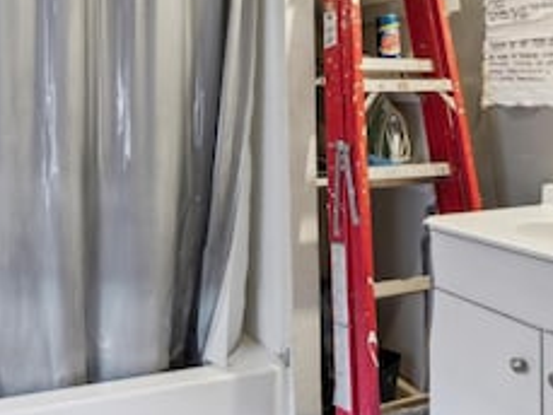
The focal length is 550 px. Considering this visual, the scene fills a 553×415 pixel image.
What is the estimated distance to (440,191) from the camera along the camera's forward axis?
5.67 ft

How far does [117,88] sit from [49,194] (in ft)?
1.09

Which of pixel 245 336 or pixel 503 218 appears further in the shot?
pixel 245 336

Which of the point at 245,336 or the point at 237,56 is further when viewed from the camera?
the point at 245,336

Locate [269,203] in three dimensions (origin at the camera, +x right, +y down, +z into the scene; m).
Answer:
(-0.04, -0.03, 1.67)

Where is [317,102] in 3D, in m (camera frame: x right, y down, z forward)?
(0.11, -0.34, 1.71)

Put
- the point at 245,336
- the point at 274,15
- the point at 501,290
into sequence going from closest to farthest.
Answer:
the point at 501,290 → the point at 274,15 → the point at 245,336

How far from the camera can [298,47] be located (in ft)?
5.04

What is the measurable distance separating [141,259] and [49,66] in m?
0.58

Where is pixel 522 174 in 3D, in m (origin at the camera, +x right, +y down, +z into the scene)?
(0.67, -0.12, 1.71)

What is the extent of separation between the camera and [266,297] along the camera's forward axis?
5.72 feet

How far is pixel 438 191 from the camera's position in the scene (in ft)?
5.68

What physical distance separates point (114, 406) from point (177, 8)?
3.39 feet

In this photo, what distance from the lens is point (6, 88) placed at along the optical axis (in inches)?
49.5

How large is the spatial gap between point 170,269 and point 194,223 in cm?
14

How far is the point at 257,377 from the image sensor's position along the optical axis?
1634 millimetres

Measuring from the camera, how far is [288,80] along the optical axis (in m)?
1.55

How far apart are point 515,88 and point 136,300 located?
121 centimetres

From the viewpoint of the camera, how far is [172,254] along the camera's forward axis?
1.59 metres

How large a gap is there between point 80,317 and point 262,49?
91cm

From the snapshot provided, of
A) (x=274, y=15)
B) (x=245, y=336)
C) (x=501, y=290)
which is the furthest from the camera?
(x=245, y=336)

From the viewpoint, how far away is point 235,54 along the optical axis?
1.53 metres
